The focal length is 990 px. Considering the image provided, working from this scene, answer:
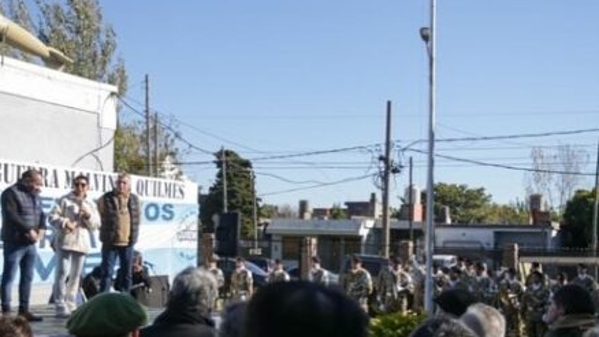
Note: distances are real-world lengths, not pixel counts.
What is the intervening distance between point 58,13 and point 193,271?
143 feet

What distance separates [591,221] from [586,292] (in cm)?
6542

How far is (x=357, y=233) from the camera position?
67.0 m

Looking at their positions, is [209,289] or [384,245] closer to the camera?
[209,289]

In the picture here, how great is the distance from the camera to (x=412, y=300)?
28127 millimetres

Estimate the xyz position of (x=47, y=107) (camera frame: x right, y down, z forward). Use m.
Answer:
(-6.00, -1.45, 23.67)

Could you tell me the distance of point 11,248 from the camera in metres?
11.3

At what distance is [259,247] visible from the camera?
216 feet

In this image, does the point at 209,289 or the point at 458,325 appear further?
the point at 209,289

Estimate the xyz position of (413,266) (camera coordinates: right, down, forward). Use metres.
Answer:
(3.42, 2.92, 29.68)

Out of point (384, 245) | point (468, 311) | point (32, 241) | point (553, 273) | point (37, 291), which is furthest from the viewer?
point (384, 245)

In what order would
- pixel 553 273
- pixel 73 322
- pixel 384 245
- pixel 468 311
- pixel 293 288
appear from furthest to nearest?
1. pixel 384 245
2. pixel 553 273
3. pixel 468 311
4. pixel 73 322
5. pixel 293 288

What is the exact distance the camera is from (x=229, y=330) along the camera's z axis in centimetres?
426

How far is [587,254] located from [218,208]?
42.0m

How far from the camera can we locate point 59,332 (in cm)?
1005

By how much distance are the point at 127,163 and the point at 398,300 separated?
867 inches

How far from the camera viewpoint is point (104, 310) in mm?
4161

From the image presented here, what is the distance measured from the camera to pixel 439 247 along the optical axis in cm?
6050

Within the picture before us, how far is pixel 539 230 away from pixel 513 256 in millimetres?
33246

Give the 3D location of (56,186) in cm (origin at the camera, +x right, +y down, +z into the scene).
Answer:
(-442, 33, 1820)

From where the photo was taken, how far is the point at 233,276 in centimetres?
2677

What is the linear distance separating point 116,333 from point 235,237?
1518cm

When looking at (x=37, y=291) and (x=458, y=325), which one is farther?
(x=37, y=291)
